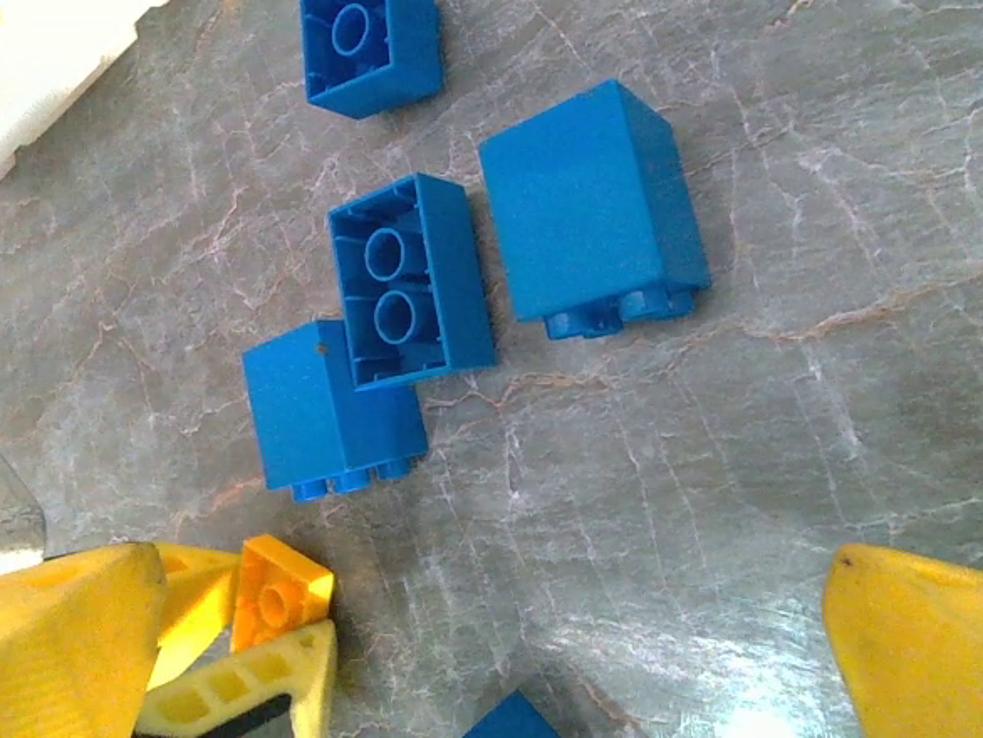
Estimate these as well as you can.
If the gripper travels 100 mm the way it's pointing, do its fingertips pass the point level with the blue lego near [596, 225]? Answer yes or no.
=> Yes
Along the horizontal axis of the image, is the blue lego near [596, 225] left or right of the blue brick near [410, 280]?
=> right
After a forward step of 41 mm, would the gripper's fingertips sit beyond the blue brick near [410, 280]? Answer yes or no.
=> No
